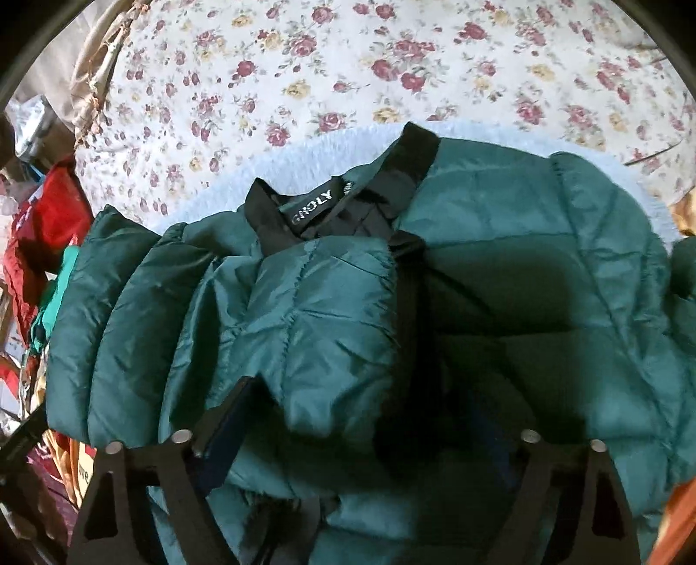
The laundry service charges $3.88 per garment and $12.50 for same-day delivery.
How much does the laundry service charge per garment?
$3.88 per garment
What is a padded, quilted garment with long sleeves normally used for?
It is worn to keep the body warm in cold weather.
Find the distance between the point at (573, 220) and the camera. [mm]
About 103 millimetres
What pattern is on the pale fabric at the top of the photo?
A floral pattern
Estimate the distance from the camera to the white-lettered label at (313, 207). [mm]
About 178 millimetres
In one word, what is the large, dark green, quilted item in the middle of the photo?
Jacket
